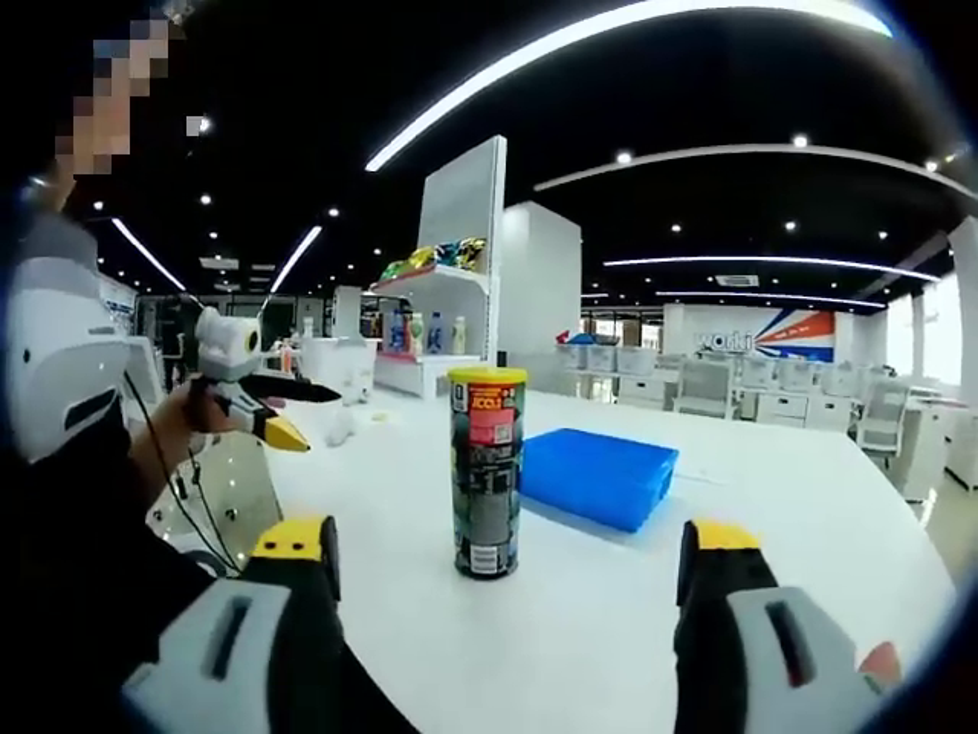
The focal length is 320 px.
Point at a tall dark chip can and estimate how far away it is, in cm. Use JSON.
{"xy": [486, 393], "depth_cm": 25.0}
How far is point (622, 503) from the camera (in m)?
0.360
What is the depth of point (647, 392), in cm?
245.1
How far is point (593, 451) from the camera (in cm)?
55.3
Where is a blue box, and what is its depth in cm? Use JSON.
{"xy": [608, 480], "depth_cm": 37.2}
